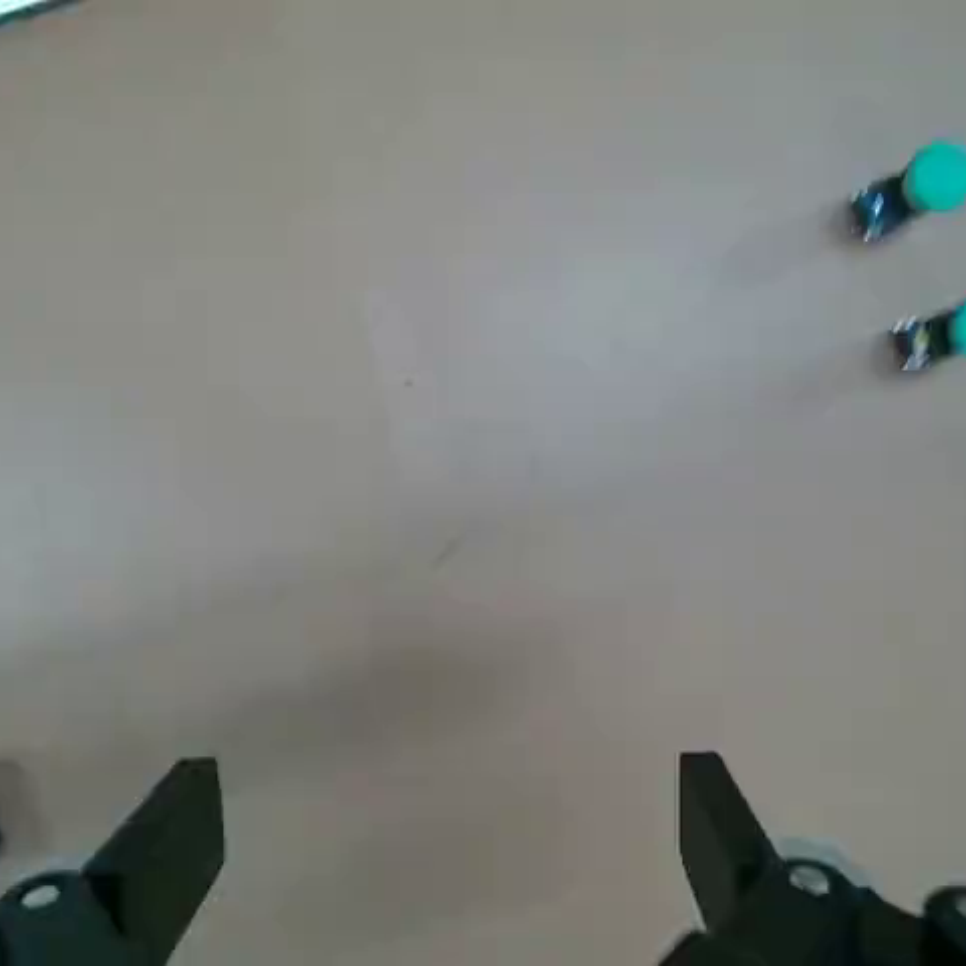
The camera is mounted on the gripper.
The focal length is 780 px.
**Question:** Right or left: which way to slide the gripper toward the green button at (942, 170)?
1) right 2) left
**Answer:** 1)

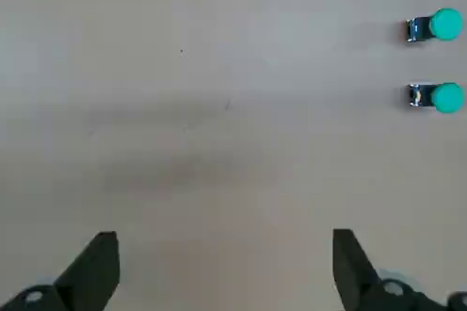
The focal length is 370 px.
**Question:** Right or left: which way to slide the gripper toward the green button at (447, 22)?
1) left 2) right
**Answer:** 2)

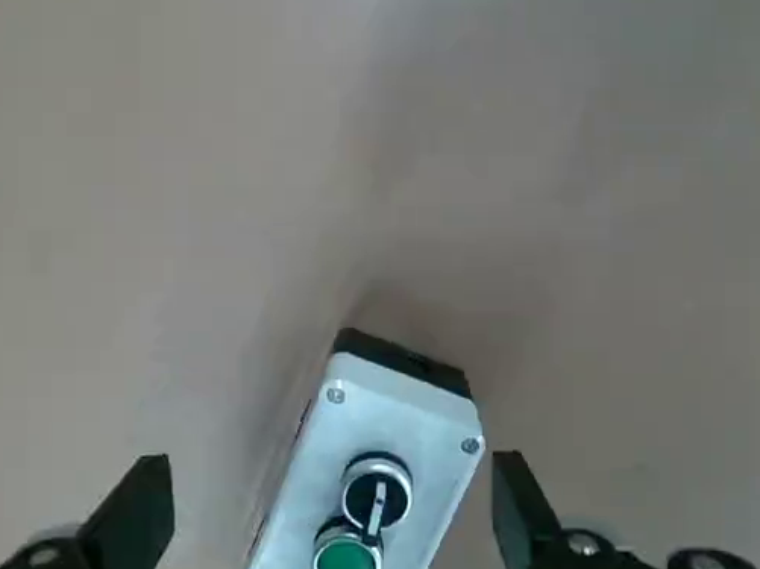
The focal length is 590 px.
**Question:** Right or left: which way to slide the gripper toward the control box at (389, 448)?
1) left 2) right
**Answer:** 2)

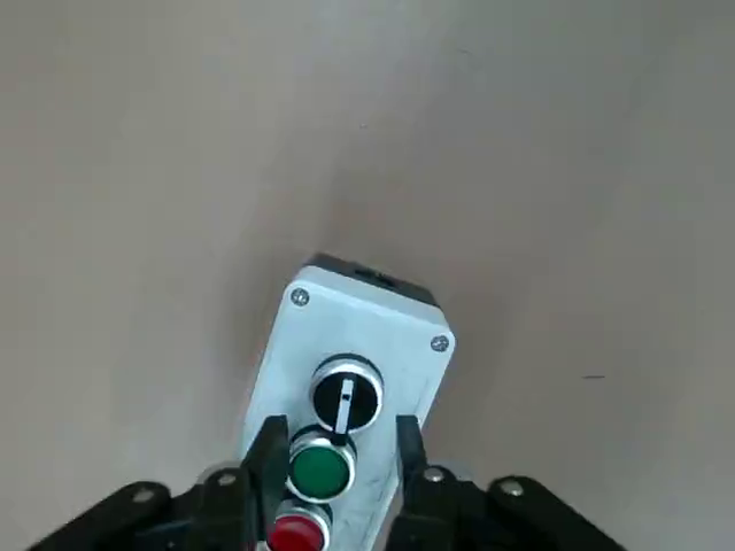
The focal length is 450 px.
**Question:** Right or left: which way to slide the gripper toward the green button at (319, 471)?
1) right 2) left
**Answer:** 2)

